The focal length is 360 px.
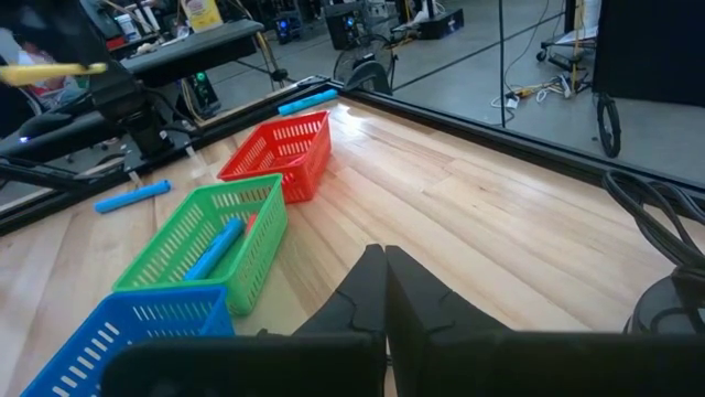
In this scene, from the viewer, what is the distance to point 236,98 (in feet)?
12.477

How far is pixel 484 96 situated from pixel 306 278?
2718mm

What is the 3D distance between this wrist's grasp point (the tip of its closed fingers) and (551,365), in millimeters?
74

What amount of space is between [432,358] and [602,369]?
3.0 cm

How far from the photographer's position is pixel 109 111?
0.599 meters

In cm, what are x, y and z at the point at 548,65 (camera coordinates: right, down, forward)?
(158.8, -107.7, 282.0)

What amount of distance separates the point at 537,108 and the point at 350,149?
7.278 ft

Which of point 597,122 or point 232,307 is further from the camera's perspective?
point 597,122

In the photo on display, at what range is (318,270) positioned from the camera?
328 mm

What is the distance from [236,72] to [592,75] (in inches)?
159.27

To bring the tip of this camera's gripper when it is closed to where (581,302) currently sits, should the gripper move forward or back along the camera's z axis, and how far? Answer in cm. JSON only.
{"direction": "forward", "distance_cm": 12.9}

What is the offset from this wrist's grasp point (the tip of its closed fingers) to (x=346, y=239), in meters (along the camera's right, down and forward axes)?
(-0.013, 0.020, 0.246)

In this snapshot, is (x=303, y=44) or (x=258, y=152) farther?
(x=303, y=44)

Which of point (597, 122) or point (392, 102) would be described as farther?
point (597, 122)

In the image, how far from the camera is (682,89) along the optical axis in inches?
69.19

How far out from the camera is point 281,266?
0.348 meters

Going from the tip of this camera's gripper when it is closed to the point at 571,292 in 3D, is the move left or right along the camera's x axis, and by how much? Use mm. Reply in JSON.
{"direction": "right", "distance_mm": 144}

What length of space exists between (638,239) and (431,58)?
3.956 metres

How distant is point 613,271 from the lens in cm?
25.1

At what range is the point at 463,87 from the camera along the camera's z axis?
2928 millimetres

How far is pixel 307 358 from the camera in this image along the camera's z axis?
35mm

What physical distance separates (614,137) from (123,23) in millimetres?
4008

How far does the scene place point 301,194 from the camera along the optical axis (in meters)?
0.421

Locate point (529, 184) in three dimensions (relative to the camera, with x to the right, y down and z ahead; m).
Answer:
(0.178, -0.016, 0.351)

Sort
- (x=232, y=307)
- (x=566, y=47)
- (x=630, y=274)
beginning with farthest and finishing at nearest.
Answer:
1. (x=566, y=47)
2. (x=232, y=307)
3. (x=630, y=274)

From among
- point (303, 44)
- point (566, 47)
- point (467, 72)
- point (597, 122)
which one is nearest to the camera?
point (597, 122)

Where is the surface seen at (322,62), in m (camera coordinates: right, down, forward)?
(-0.378, -1.943, 5.000)
